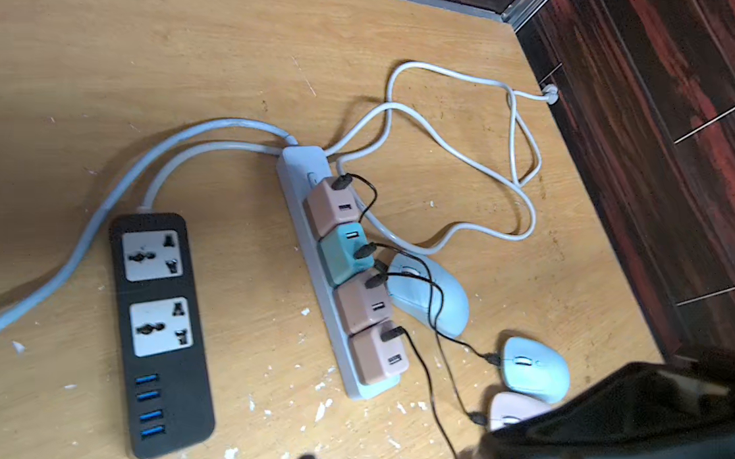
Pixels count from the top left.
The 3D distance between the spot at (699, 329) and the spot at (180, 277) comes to 73.9 cm.
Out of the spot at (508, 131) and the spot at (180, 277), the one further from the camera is the spot at (508, 131).
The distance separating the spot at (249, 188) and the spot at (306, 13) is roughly 24.7 cm.
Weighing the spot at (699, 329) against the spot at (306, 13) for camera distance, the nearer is the spot at (306, 13).
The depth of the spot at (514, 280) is 56.7 cm.
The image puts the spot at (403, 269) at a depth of 45.5 cm.
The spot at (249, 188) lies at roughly 43.5 cm from the camera.
